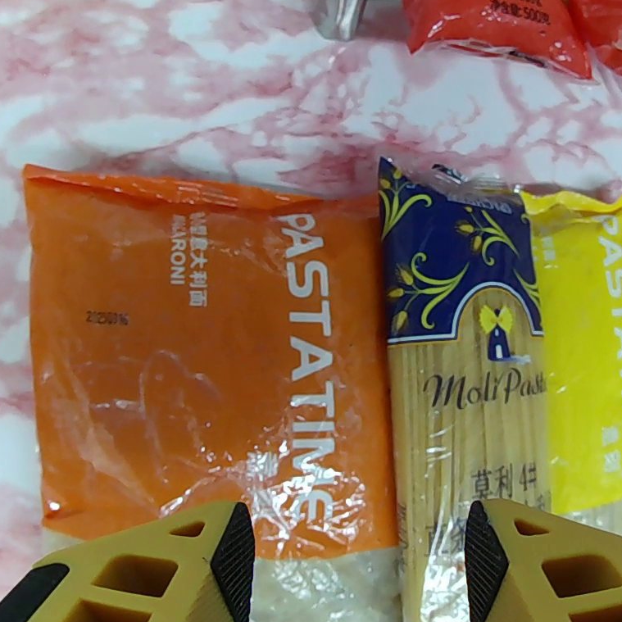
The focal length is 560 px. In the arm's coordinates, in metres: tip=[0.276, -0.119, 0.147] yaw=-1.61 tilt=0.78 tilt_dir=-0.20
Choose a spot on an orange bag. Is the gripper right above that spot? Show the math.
Orange bag: pixel (191, 337)
Going straight down, the gripper lands at: (284, 462)
Offset right in the picture ≈ -0.033 m
Offset up in the picture ≈ 0.044 m
Picture right, in the arm's axes = (cos(yaw), sin(yaw)) = (cos(-1.61), sin(-1.61)) = (-0.039, -0.999)
Picture up, in the arm's axes = (-sin(yaw), cos(yaw)) = (0.999, -0.039)
Move = offset right · picture right + offset up · picture up = -0.033 · (-0.039, -0.999) + 0.044 · (0.999, -0.039) = (0.045, 0.031) m
Goal = tip + move = (0.276, -0.119) + (0.045, 0.031) = (0.321, -0.088) m
Distance to move = √(0.045² + 0.031²) = 0.055 m
Lined up (within 0.02 m)? 0.055 ≥ 0.02, so no
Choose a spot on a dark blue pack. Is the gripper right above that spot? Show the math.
Dark blue pack: pixel (461, 321)
Going straight down, the gripper lands at: (284, 462)
Offset right in the picture ≈ 0.066 m
Offset up in the picture ≈ 0.051 m
Picture right, in the arm's axes = (cos(yaw), sin(yaw)) = (cos(-1.61), sin(-1.61)) = (-0.039, -0.999)
Picture up, in the arm's axes = (-sin(yaw), cos(yaw)) = (0.999, -0.039)
Move = offset right · picture right + offset up · picture up = 0.066 · (-0.039, -0.999) + 0.051 · (0.999, -0.039) = (0.048, -0.068) m
Goal = tip + move = (0.276, -0.119) + (0.048, -0.068) = (0.324, -0.187) m
Distance to move = √(0.048² + (-0.068)²) = 0.083 m
Lined up (within 0.02 m)? 0.083 ≥ 0.02, so no
